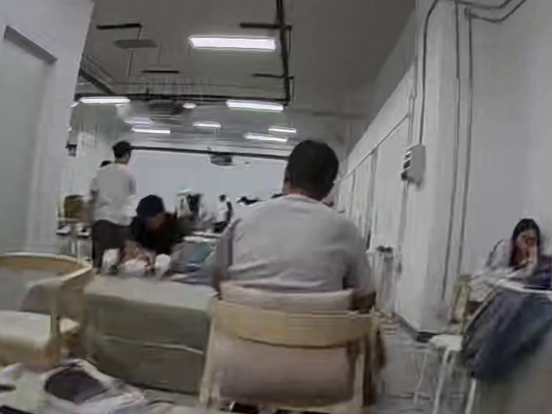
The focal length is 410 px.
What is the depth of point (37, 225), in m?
3.35
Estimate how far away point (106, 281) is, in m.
2.48
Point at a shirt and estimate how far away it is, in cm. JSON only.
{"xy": [286, 244], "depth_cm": 130.8}
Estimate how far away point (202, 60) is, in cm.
792.9
